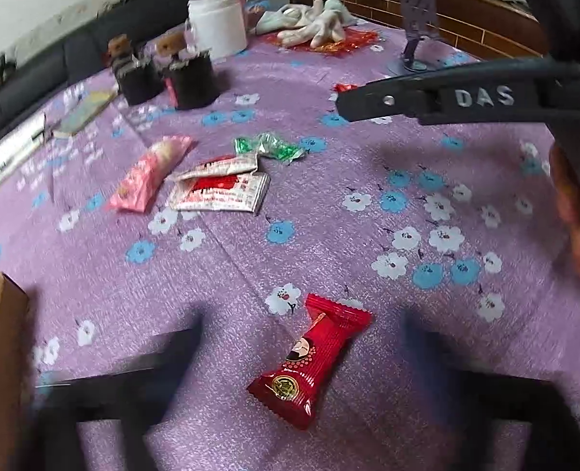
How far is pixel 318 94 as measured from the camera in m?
0.302

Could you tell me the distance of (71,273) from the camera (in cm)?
19.3

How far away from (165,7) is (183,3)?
9.1 cm

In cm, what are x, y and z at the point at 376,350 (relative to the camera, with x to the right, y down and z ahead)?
(4.6, 6.2, 14.6)

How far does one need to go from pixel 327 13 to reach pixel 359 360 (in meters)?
0.479

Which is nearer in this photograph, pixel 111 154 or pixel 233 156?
pixel 233 156

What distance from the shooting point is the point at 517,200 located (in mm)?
194

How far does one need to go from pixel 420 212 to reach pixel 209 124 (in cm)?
22.0

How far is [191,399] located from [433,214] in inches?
7.74

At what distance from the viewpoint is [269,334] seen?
159 mm

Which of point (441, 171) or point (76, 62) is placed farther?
point (76, 62)

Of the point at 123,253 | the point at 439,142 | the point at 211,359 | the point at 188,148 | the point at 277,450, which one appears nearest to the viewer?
the point at 277,450

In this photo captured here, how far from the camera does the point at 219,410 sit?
13.5cm

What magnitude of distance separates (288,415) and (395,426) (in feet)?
0.182

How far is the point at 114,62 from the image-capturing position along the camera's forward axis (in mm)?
349

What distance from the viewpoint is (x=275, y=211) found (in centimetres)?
21.0

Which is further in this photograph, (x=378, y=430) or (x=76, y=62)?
(x=76, y=62)

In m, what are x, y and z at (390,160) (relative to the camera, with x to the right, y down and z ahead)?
(0.083, -0.062, 0.231)

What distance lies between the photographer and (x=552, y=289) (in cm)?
14.5

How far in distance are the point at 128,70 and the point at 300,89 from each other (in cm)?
23.4

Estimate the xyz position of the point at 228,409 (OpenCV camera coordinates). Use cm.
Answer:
(-3.3, 9.2, 13.5)

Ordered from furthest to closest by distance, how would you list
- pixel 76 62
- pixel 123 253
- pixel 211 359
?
pixel 76 62 → pixel 123 253 → pixel 211 359

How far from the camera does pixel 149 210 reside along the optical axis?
0.733ft
